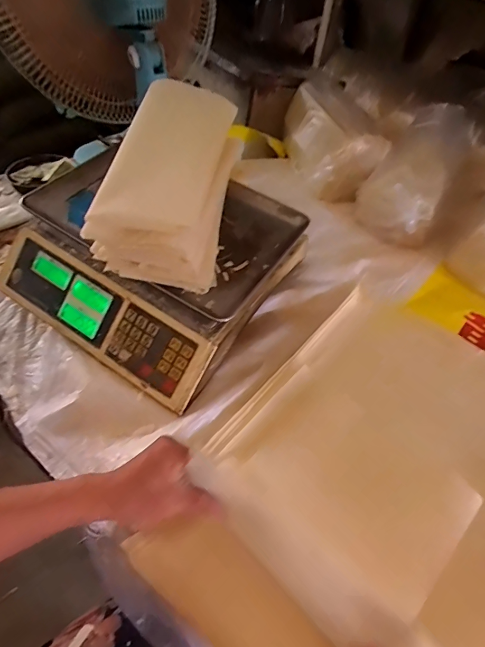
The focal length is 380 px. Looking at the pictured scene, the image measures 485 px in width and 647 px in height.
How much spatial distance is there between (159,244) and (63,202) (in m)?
0.215

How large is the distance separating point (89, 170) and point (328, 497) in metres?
0.537

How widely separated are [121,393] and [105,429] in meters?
0.047

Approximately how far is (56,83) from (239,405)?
658 millimetres

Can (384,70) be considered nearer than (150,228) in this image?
No

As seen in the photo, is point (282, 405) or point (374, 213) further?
point (374, 213)

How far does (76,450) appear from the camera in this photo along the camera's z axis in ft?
1.433

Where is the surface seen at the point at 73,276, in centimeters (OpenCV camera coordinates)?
(-22.6, -6.3, 50.0)

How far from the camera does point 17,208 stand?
2.326 feet

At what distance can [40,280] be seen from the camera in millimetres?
520

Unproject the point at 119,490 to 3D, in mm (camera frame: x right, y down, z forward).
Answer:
(-110, 150, 336)

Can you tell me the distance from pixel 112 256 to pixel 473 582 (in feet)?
1.622

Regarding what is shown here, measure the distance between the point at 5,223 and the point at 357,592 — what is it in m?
0.788

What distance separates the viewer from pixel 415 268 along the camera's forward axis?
639mm

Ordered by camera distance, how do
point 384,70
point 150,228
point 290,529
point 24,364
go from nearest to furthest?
point 290,529 → point 150,228 → point 24,364 → point 384,70

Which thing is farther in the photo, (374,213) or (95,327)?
(374,213)

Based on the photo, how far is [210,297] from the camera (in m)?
0.456

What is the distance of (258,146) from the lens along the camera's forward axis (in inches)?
32.41

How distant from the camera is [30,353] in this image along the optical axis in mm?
551

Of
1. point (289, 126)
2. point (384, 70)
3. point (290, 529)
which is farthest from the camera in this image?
point (384, 70)

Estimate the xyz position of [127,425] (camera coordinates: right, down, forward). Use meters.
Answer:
(-0.139, 0.123, 0.452)

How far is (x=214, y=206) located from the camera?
1.551 feet

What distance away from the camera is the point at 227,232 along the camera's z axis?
52.6 centimetres
